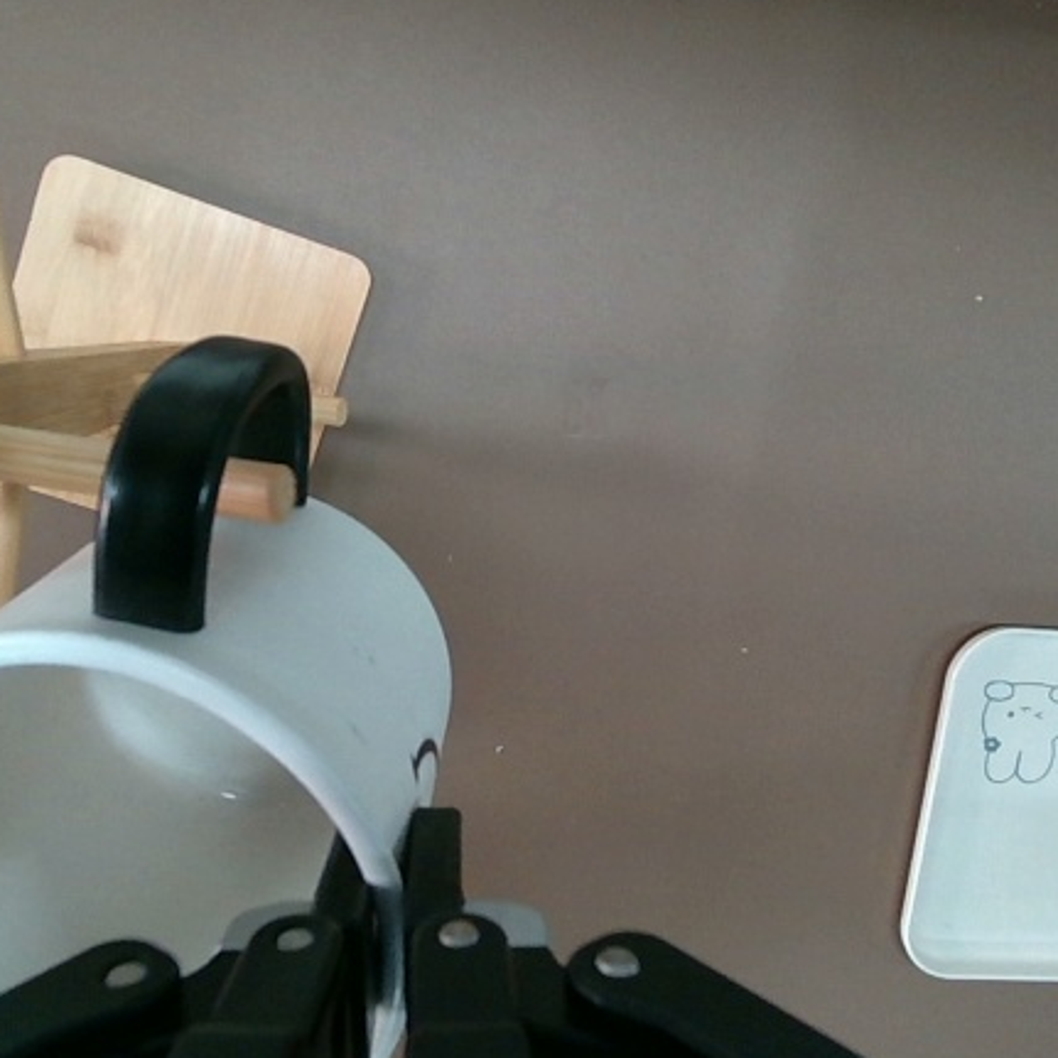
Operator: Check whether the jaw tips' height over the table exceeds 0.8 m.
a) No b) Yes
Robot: a) No
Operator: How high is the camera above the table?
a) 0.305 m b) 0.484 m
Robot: b) 0.484 m
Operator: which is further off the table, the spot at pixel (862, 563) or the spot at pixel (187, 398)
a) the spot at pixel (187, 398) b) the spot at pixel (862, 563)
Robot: a) the spot at pixel (187, 398)
